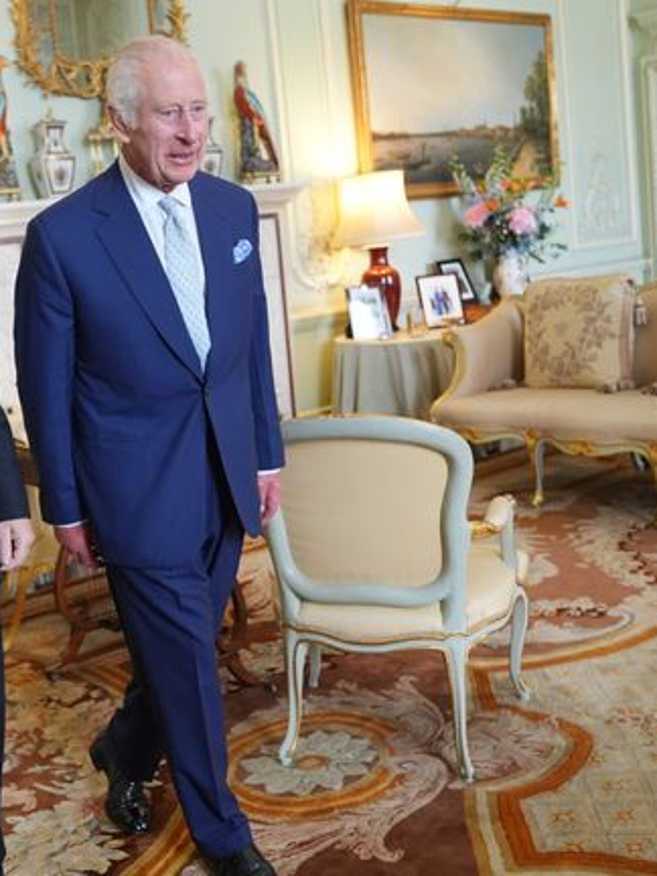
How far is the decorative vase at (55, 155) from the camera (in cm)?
528.1
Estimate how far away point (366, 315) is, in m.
6.266
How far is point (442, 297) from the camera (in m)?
6.715
